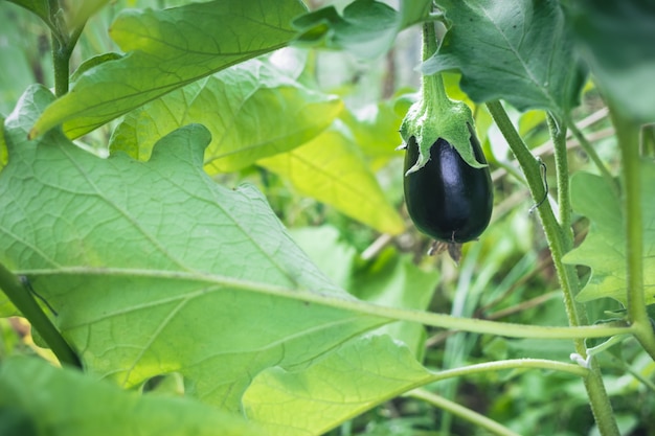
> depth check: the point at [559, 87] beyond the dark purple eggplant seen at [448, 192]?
no
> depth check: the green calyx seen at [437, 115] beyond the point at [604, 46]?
yes
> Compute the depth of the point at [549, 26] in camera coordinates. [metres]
about 0.74 metres
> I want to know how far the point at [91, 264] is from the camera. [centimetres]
about 76 centimetres
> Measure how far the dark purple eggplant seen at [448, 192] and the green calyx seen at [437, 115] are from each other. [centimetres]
about 6 centimetres
